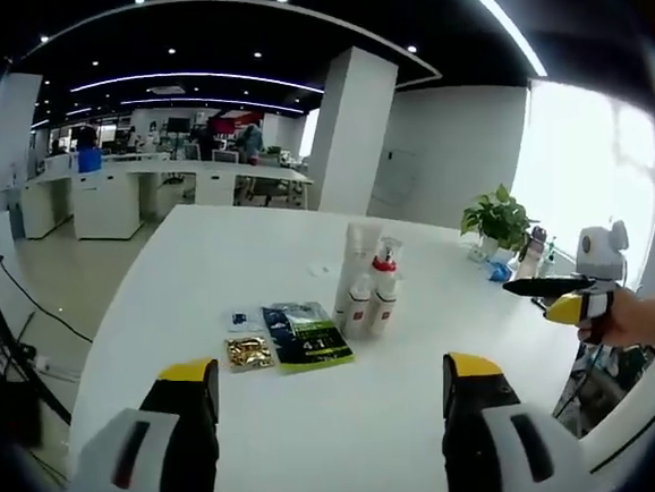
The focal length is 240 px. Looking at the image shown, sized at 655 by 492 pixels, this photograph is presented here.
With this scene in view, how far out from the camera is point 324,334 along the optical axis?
37.3cm

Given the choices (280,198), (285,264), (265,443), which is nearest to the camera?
(265,443)

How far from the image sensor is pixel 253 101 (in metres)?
4.98

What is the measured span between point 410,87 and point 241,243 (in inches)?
146.95

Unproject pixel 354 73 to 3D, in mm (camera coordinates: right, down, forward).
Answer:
(309, -2005, 2240)

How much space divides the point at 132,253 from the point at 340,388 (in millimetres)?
2300

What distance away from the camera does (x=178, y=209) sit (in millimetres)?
841

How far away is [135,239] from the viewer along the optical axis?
6.281ft

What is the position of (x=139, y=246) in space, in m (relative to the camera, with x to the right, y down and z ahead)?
(-1.839, -0.005, 1.823)

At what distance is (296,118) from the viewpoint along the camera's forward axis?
5360 mm

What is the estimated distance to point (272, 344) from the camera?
0.34 meters

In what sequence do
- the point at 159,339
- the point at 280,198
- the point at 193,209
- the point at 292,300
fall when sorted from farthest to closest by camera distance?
the point at 280,198, the point at 193,209, the point at 292,300, the point at 159,339

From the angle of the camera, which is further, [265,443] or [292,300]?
[292,300]

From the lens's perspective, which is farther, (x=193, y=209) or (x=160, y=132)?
(x=160, y=132)

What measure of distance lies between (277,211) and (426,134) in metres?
2.74

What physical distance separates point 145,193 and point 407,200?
3.50m

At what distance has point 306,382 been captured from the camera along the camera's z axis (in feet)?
0.93

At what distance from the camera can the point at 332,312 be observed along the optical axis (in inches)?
17.55

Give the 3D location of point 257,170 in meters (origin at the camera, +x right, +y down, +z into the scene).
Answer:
(-0.811, -0.880, 2.619)

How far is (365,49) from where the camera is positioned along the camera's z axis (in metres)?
2.13

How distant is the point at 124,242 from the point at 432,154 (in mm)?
3766

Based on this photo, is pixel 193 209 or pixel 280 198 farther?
pixel 280 198

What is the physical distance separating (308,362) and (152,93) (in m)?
6.70
